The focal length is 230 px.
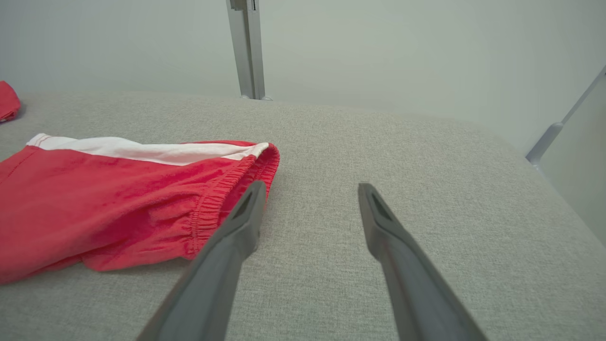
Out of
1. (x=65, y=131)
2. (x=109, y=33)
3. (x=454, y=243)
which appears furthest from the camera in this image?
(x=109, y=33)

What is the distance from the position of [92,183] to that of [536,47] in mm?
947

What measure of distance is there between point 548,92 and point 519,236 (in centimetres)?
70.0

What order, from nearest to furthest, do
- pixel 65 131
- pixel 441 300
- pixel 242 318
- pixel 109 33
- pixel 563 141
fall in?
pixel 441 300
pixel 242 318
pixel 65 131
pixel 109 33
pixel 563 141

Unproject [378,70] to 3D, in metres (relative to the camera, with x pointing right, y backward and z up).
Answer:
(0.209, -0.649, 0.278)

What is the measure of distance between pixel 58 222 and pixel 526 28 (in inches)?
36.85

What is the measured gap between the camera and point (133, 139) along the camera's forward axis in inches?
12.11

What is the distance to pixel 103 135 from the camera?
1.024ft

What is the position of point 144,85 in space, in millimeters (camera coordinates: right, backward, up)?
(-506, -733, 269)

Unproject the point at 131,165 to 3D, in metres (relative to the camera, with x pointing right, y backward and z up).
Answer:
(-0.187, -0.252, 0.005)

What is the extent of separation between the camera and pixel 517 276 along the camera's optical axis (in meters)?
0.198

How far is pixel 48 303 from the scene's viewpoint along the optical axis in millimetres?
167

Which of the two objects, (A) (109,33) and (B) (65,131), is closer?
(B) (65,131)

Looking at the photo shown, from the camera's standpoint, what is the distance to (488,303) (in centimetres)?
18.2

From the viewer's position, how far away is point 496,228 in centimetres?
23.4

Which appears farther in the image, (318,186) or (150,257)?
(318,186)

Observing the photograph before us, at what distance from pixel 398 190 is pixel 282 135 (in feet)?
0.551

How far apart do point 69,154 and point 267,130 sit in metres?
0.235

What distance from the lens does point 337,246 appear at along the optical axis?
0.210 m

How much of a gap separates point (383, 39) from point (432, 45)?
126mm

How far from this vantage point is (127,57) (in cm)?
67.5

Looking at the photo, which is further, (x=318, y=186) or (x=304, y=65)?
(x=304, y=65)

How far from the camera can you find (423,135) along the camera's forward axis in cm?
36.0
